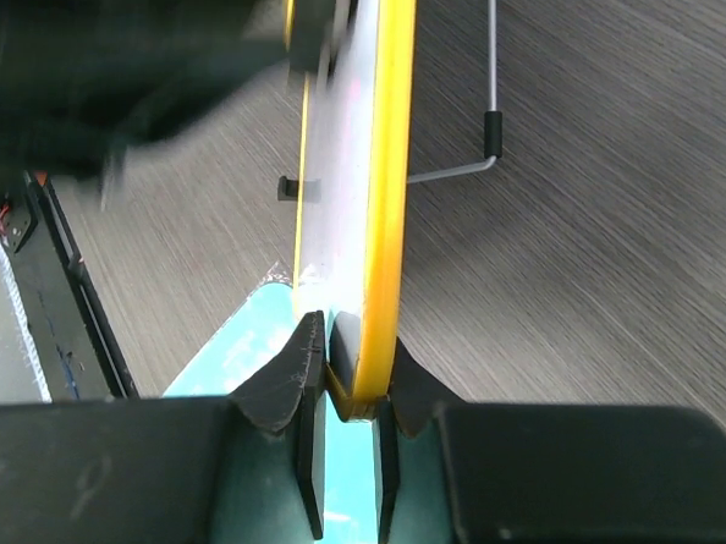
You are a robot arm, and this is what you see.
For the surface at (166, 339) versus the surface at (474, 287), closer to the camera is the surface at (474, 287).
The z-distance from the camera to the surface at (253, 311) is 40.2 cm.
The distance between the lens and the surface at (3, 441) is 3.3 cm.
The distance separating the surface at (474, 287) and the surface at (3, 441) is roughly 28.2 cm.
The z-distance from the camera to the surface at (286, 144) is 39.8 cm.
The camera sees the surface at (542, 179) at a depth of 28.1 cm.
